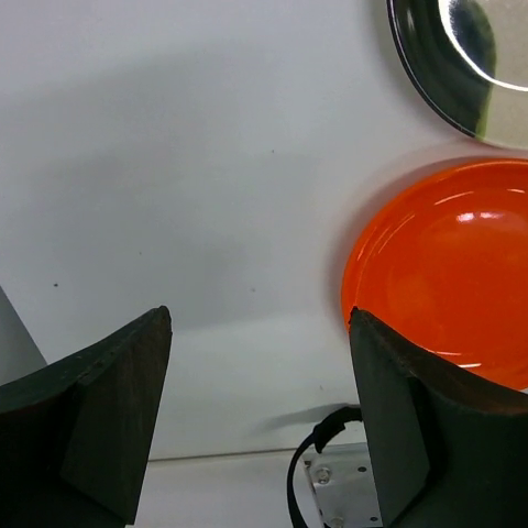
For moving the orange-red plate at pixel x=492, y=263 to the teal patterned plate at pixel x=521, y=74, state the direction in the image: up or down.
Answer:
up
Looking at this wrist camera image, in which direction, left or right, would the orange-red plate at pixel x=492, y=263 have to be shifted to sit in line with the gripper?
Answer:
left
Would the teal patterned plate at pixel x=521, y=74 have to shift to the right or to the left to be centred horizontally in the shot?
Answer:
left
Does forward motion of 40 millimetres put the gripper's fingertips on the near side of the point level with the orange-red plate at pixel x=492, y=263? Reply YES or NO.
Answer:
YES.
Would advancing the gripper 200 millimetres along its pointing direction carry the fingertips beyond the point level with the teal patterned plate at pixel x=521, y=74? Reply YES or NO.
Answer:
YES.
